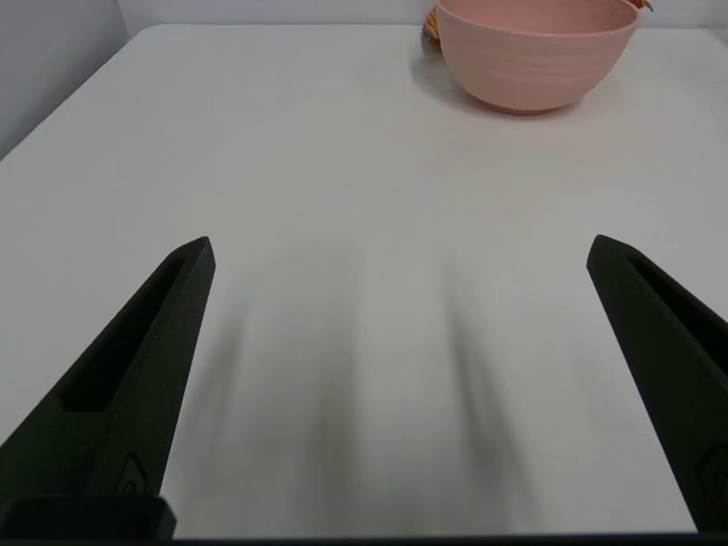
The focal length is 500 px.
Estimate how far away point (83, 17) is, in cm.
47.6
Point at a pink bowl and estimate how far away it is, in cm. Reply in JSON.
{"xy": [533, 41], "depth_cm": 32.2}
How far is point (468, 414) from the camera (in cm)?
19.8
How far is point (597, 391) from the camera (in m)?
0.207
